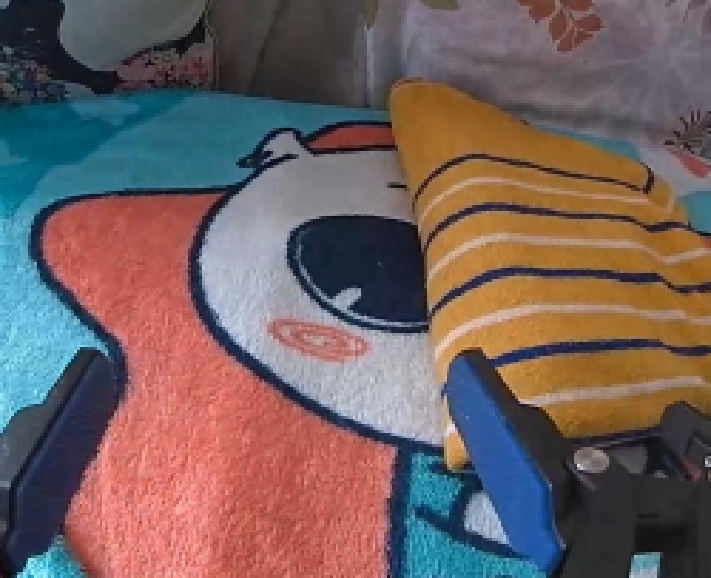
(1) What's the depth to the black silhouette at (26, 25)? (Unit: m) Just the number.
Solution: 0.275
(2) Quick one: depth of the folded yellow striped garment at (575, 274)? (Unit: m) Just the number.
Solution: 0.230
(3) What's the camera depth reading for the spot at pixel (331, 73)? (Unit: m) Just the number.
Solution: 0.441
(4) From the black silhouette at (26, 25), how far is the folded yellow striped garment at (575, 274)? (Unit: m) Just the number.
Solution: 0.392
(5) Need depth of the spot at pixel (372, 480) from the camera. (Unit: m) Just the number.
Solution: 0.203
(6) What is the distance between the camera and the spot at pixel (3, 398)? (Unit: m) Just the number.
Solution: 0.191
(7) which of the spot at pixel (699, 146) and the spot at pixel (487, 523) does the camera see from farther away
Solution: spot at pixel (699, 146)
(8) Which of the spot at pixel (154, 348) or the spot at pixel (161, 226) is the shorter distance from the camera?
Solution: spot at pixel (154, 348)
